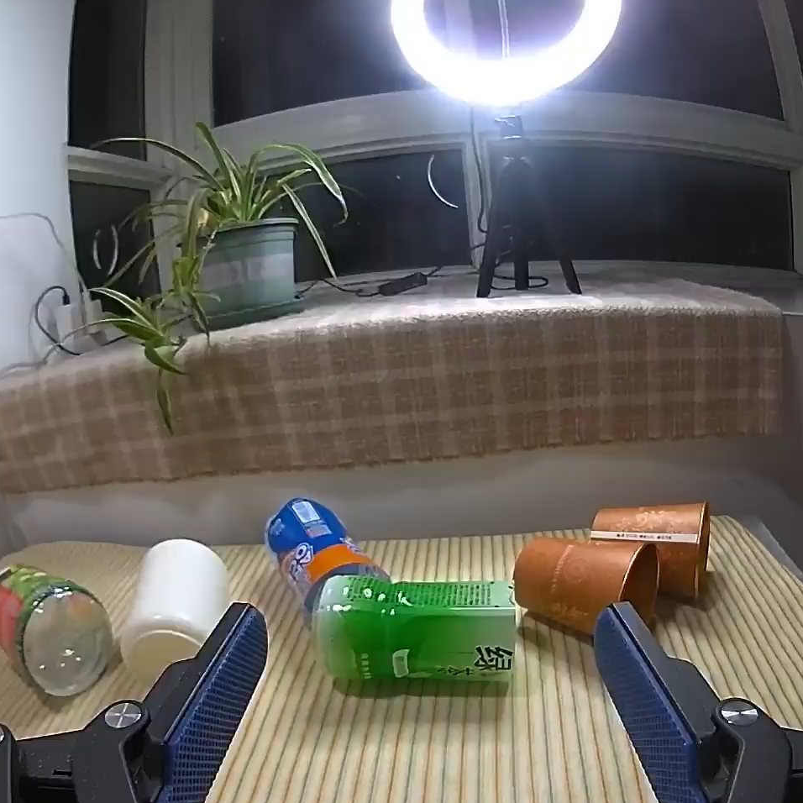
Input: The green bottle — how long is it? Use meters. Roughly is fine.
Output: 0.12m
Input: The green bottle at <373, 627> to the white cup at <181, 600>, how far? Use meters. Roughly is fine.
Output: 0.13m
